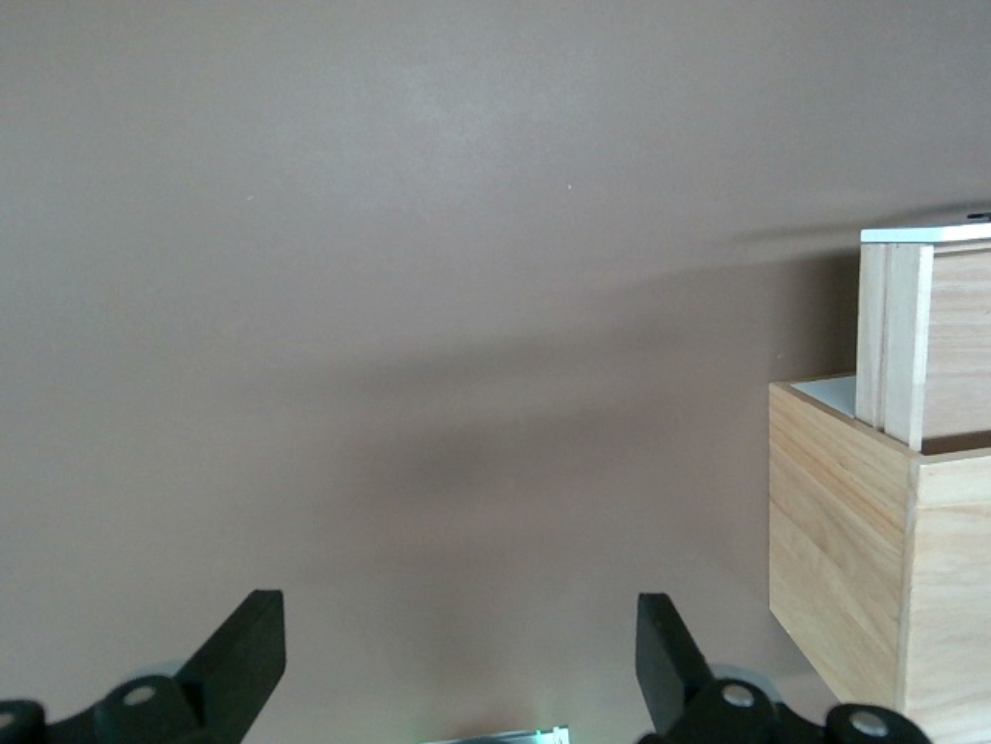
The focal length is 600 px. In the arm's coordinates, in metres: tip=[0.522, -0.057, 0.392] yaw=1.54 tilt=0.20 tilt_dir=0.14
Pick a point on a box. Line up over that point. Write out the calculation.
Box: pixel (878, 523)
Going straight down, the gripper lands at: (472, 325)
Gap right in the picture ≈ 0.290 m
Gap up in the picture ≈ -0.120 m
Picture right, in the arm's axes = (cos(yaw), sin(yaw)) = (cos(1.54), sin(1.54)) = (0.031, 1.000)
Picture up, in the arm's axes = (-sin(yaw), cos(yaw)) = (-1.000, 0.031)
Move = gap right × picture right + gap up × picture up = 0.290 × (0.031, 1.000) + (-0.120) × (-1.000, 0.031) = (0.129, 0.286) m
Target = tip + move = (0.522, -0.057) + (0.129, 0.286) = (0.651, 0.229) m
Length of the move = √(0.129² + 0.286²) = 0.314 m
Lined up before the move (within 0.02 m)? 0.314 ≥ 0.02, so no
